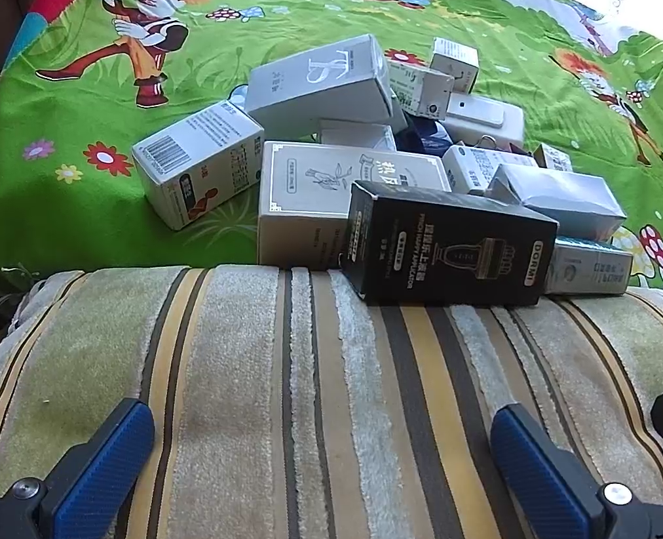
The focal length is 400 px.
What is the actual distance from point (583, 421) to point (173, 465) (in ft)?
0.425

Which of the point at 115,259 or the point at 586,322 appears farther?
the point at 115,259

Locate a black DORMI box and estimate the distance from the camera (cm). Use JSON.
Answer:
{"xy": [451, 253], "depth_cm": 14.6}

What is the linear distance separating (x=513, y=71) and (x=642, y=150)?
0.632 ft

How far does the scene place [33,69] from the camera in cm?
22.0

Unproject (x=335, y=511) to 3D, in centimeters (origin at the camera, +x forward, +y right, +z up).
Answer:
(8.3, 0.1, -5.7)

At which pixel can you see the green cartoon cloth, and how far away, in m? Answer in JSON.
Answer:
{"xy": [81, 109], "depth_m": 0.232}

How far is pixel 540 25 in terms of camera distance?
505 millimetres

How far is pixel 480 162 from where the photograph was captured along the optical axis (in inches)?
9.09

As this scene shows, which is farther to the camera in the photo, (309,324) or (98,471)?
(309,324)

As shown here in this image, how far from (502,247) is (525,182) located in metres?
0.066

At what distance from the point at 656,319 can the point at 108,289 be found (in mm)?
265

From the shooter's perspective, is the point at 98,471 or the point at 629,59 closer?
the point at 98,471

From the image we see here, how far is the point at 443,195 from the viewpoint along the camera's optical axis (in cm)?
15.4

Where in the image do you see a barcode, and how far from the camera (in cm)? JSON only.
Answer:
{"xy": [164, 154], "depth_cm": 19.5}

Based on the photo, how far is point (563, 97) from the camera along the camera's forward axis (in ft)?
1.270

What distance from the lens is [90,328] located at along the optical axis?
12.7 cm

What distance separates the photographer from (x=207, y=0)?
0.384 m

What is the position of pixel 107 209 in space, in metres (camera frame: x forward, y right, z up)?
(0.206, -0.129, 0.036)

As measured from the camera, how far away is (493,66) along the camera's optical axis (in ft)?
1.265

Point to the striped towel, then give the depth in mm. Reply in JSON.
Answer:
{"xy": [330, 424], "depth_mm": 103}
